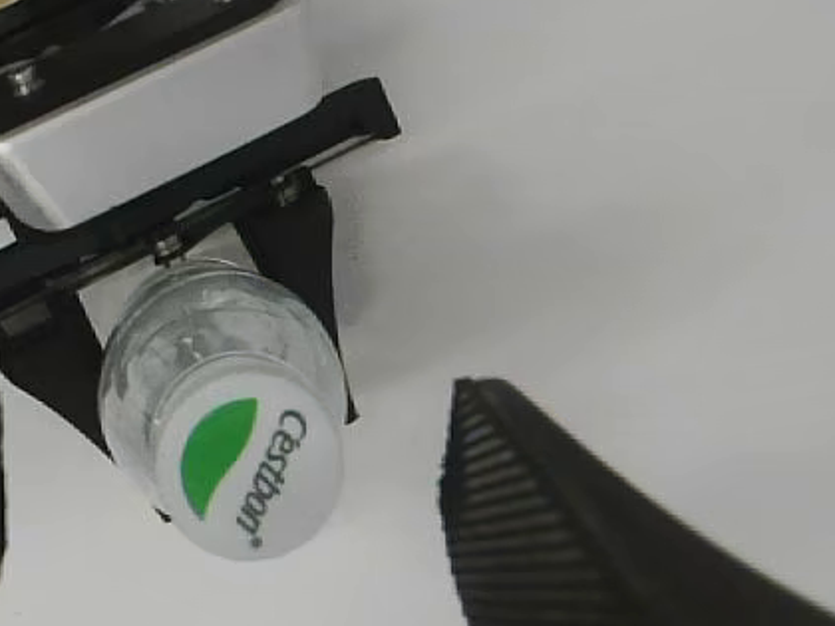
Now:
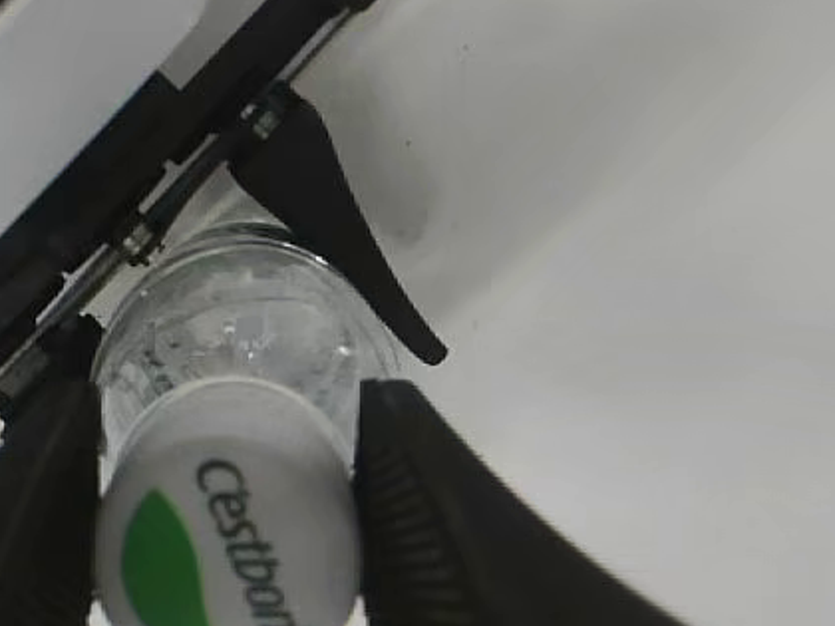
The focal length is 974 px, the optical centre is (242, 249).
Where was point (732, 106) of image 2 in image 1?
[610, 315]
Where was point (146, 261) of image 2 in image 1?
[168, 264]
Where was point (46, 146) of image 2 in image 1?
[182, 155]
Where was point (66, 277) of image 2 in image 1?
[91, 255]
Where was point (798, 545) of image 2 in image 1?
out of view
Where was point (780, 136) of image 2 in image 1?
[636, 350]
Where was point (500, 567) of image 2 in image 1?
on the gripper
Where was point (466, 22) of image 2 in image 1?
[442, 177]
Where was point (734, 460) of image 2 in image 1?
hidden
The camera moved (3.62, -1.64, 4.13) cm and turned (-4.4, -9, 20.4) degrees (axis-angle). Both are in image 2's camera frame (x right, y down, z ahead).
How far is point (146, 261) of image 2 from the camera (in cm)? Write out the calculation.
Match in image 1: (168, 264)
Lens distortion: small
With the camera's turn undone = (168, 264) rotated by (4.4, 9, -20.4) degrees = (315, 188)
Disparity in x = 315 - 146 = 169 px
Pixels from centre = 315 - 242 = 73 px
Depth = (focal length × move right - pixels from centre × move ahead) / disparity = (974 × 3.62 - 73 × 4.13) / 169 = (3525.88 - 301.49) / 169 = 3224.39 / 169 = 19.1 cm
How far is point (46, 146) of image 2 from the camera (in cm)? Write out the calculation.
Match in image 1: (182, 155)
Lens distortion: small
With the camera's turn undone = (182, 155) rotated by (4.4, 9, -20.4) degrees = (290, 80)
Disparity in x = 290 - 46 = 244 px
Pixels from centre = 290 - 242 = 48 px
Depth = (focal length × move right - pixels from centre × move ahead) / disparity = (974 × 3.62 - 48 × 4.13) / 244 = (3525.88 - 198.24) / 244 = 3327.64 / 244 = 13.6 cm
